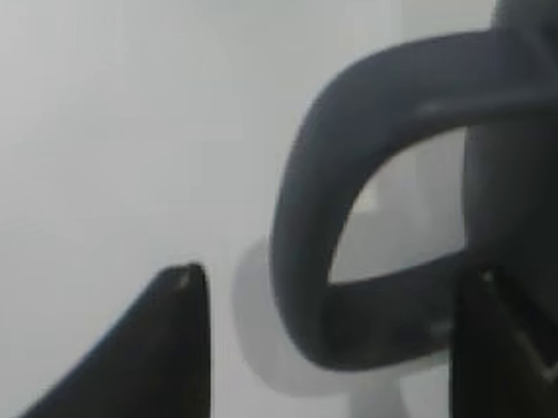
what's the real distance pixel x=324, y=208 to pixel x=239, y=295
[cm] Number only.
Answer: 6.0
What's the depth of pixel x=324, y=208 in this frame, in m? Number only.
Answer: 0.120
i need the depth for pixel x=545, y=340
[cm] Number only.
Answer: 9.7
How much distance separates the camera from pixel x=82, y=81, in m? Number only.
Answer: 0.221
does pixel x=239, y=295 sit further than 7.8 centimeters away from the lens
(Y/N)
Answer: Y
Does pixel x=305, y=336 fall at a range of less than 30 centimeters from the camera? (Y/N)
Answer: Y
